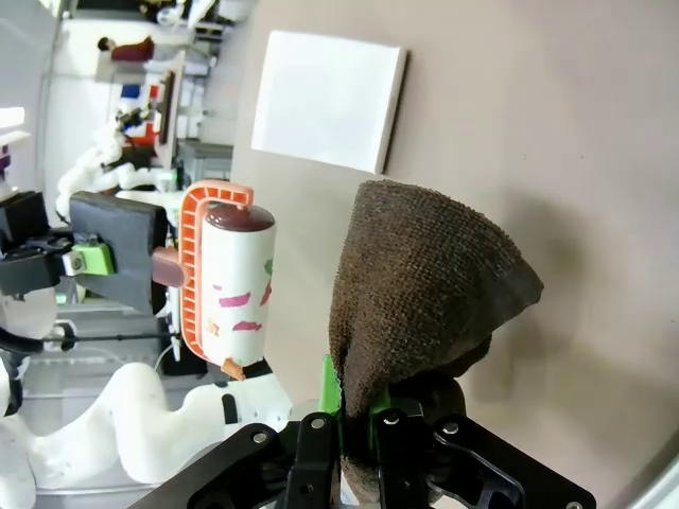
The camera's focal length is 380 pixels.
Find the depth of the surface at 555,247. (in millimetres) 186mm
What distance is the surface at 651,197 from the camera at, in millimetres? 137mm
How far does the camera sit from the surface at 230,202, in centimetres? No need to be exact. 23cm
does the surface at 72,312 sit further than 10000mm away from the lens nope
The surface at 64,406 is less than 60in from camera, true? nope
